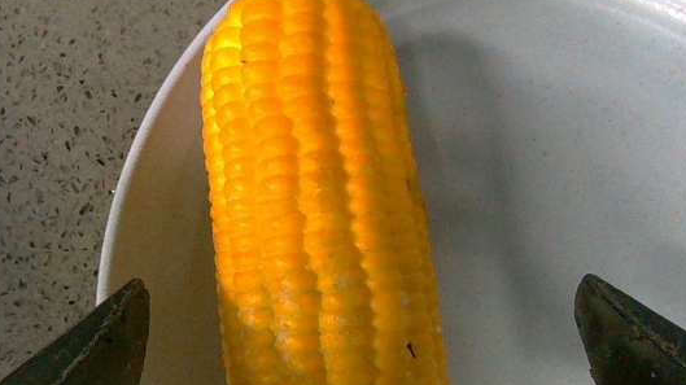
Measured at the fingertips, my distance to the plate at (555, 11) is 0.111 m.
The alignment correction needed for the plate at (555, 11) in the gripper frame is 0.064 m to the right and 0.035 m up.
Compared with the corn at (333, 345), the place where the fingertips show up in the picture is higher.
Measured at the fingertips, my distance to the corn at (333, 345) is 0.013 m.
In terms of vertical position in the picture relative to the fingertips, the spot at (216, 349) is further down.
